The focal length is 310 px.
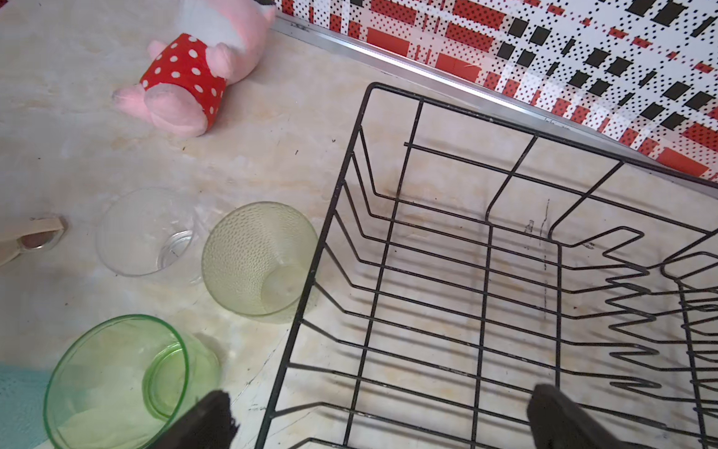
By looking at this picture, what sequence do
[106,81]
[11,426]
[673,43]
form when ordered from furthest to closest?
[106,81]
[673,43]
[11,426]

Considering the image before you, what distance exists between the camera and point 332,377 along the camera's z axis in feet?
0.97

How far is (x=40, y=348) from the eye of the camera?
299 millimetres

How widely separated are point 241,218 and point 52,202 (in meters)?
0.27

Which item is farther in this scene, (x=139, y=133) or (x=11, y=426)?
(x=139, y=133)

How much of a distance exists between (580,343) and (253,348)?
338mm

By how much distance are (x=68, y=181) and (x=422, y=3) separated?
0.47m

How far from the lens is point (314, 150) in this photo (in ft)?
1.29

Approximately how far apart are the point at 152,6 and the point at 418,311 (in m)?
0.53

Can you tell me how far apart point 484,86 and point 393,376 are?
41.6cm

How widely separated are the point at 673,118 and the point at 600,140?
8.5 centimetres

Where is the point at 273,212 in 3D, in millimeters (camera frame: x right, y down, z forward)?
(-63, -8, 239)

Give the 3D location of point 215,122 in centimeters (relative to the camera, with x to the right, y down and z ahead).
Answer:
(-17.4, -11.6, 40.2)

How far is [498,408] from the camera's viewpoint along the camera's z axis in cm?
28.7

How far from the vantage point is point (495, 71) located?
46.2 cm

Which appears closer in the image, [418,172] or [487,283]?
[487,283]

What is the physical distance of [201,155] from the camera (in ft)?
1.26

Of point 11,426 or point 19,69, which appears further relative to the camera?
point 19,69

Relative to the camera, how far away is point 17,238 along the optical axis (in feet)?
1.06

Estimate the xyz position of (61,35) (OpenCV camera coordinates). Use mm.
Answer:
(-382, -227, 440)

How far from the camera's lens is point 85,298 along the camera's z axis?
0.32 metres

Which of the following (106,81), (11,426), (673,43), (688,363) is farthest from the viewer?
(106,81)

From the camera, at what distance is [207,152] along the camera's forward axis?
0.39 meters
